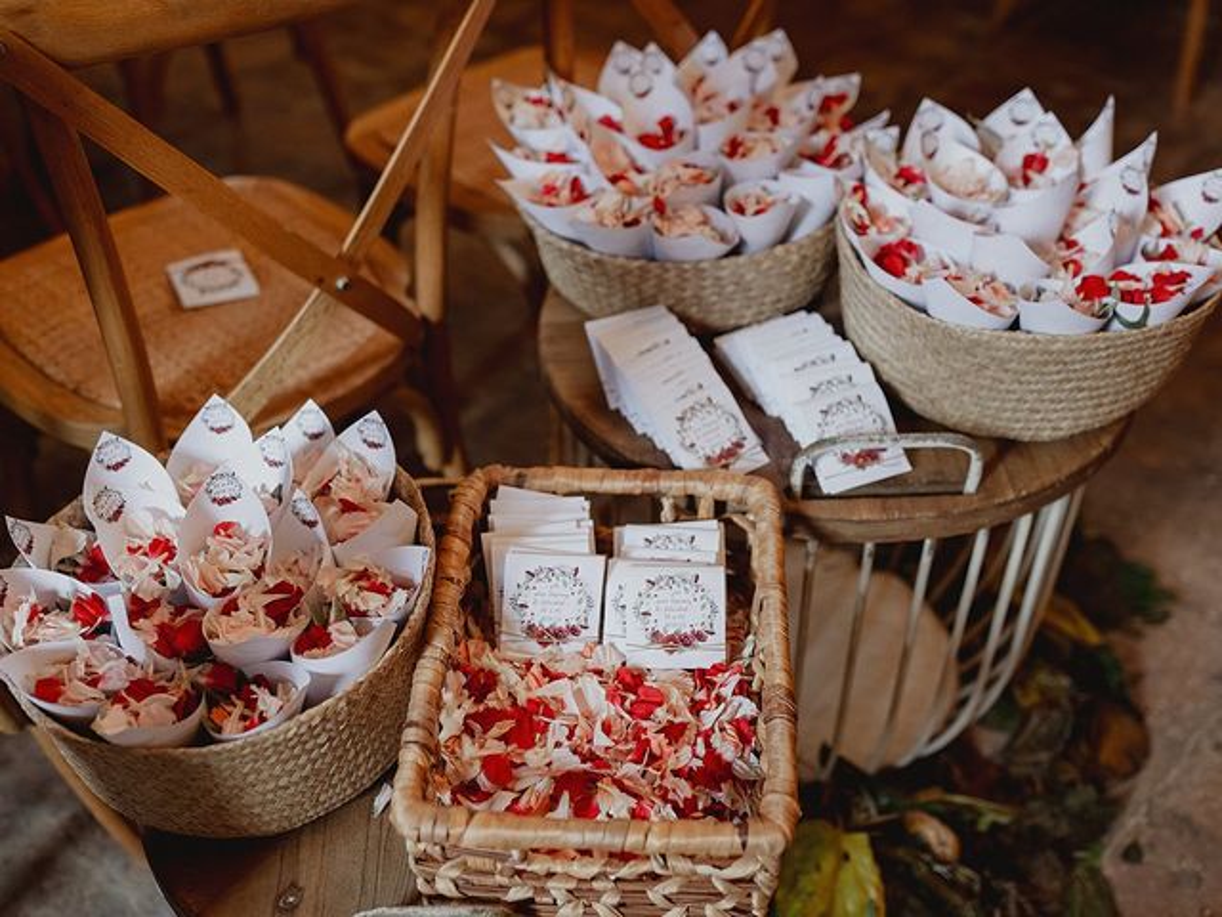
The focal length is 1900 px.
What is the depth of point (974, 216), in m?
1.628
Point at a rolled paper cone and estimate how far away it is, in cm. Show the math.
Pixel: (161, 732)
Edge pixels: (111, 744), (201, 721)
Size in the image = √((201 - 111)² + (744 - 721)²) = 93 px
True size ≈ 6.3 cm
Distance from the camera = focal length · true size / size in the image = 1900 · 6.3 / 93 = 128.7 cm
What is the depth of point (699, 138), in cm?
178.4
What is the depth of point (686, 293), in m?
1.691
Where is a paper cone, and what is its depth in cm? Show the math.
Pixel: (346, 661)
Edge pixels: (306, 694), (394, 623)
Size in the image = √((394 - 306)² + (694 - 623)²) = 113 px
True size ≈ 7.9 cm
Distance from the camera = focal length · true size / size in the image = 1900 · 7.9 / 113 = 132.8 cm
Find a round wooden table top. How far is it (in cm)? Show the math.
Pixel: (860, 509)
Edge pixels: (545, 383), (1077, 486)
Size in the image = √((1077 - 545)² + (486 - 383)²) = 542 px
True size ≈ 46.1 cm
Distance from the camera = focal length · true size / size in the image = 1900 · 46.1 / 542 = 161.6 cm
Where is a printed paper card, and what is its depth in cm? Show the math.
Pixel: (667, 614)
Edge pixels: (608, 593), (724, 633)
Size in the image = √((724 - 608)² + (633 - 593)²) = 123 px
True size ≈ 9.5 cm
Distance from the camera = focal length · true size / size in the image = 1900 · 9.5 / 123 = 146.7 cm
